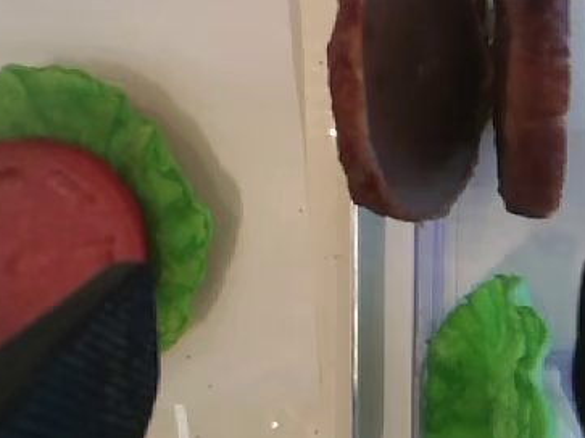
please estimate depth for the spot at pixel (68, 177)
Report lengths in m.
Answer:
approx. 0.278 m
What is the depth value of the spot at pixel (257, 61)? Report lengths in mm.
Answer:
approx. 287 mm
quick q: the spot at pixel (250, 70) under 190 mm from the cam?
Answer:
no
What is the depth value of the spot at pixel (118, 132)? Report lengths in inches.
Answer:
approx. 10.9 in
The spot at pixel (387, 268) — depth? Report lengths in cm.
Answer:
approx. 29.6 cm
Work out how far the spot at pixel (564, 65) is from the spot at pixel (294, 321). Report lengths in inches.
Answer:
approx. 6.4 in
